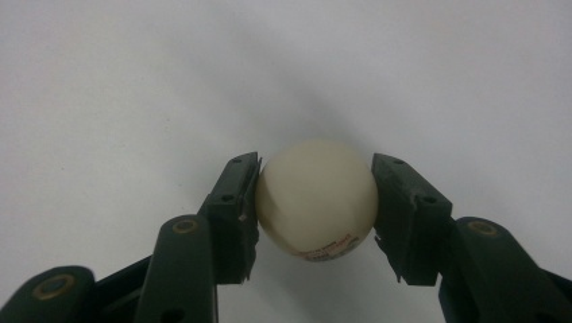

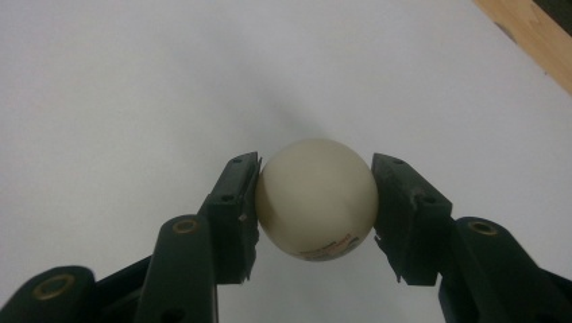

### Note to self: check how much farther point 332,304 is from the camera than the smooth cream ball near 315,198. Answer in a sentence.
It's 11.5 cm farther away.

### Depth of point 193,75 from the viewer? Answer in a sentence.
It's roughly 20.4 cm from the lens.

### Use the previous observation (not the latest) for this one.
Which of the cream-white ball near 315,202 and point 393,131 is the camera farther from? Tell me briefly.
Looks like point 393,131.

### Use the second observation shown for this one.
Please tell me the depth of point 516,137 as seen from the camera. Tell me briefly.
24.8 cm, roughly.

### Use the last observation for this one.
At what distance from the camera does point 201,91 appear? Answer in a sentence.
It's roughly 20.2 cm from the lens.

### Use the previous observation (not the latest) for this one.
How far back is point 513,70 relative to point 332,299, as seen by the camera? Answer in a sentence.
That's about 4.2 cm.

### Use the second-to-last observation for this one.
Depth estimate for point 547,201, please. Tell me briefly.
Depth: 16.5 cm.

